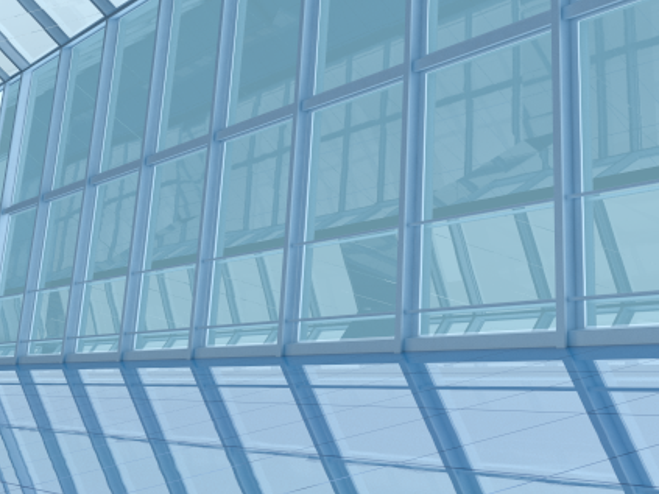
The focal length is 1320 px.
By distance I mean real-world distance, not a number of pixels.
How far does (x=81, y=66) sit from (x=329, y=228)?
874 cm

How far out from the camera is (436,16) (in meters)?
44.6

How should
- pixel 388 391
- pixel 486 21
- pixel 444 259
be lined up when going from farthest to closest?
1. pixel 486 21
2. pixel 444 259
3. pixel 388 391

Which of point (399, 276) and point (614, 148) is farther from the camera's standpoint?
point (614, 148)

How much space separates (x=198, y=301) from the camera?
48.9ft

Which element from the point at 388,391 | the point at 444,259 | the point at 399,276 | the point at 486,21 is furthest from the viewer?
the point at 486,21

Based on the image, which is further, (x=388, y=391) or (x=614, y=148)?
(x=614, y=148)

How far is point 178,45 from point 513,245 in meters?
12.6

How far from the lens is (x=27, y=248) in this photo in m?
38.5

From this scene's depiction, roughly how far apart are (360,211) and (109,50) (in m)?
21.9

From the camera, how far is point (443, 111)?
43546mm

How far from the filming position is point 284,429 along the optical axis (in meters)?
7.82

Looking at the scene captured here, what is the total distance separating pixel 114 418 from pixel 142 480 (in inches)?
126

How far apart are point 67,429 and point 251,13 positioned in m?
31.8

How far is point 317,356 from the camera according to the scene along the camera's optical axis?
12.4 metres

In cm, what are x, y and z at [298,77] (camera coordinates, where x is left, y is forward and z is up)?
(29, 1344, 164)

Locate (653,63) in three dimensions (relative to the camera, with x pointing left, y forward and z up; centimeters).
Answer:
(-1180, 4960, 660)

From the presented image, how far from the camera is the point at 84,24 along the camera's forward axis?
18696 millimetres

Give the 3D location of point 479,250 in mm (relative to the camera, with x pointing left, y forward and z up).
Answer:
(-4574, 43385, 54)

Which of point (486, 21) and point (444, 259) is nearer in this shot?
point (444, 259)

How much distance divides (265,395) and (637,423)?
160 inches

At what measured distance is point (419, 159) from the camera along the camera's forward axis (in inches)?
457

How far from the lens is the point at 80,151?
3818cm
